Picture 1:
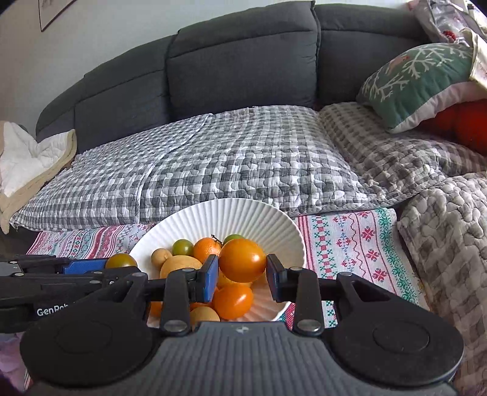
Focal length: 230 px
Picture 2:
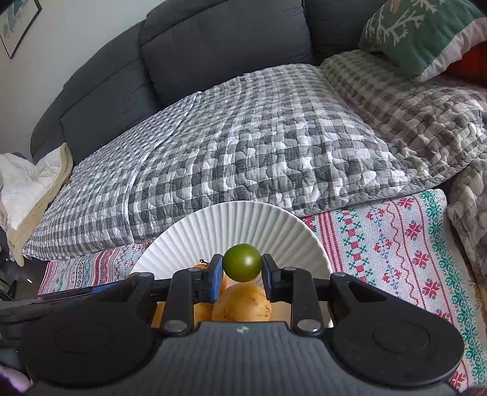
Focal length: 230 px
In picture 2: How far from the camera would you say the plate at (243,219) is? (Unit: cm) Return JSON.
{"value_cm": 22.2}
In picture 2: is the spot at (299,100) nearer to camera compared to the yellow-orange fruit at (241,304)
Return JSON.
{"value": false}
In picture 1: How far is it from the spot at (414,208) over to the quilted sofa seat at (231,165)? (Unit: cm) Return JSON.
{"value_cm": 27.7}
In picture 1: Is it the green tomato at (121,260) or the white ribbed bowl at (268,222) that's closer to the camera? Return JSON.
{"value": "green tomato"}
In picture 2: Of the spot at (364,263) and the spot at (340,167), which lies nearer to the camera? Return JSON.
{"value": "spot at (364,263)"}
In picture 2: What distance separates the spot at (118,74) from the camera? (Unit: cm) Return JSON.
{"value_cm": 68.5}
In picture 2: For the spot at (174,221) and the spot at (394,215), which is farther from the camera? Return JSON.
{"value": "spot at (174,221)"}
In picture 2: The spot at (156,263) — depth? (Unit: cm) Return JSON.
{"value_cm": 23.7}
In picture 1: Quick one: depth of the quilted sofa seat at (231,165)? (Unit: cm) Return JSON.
{"value_cm": 36.1}
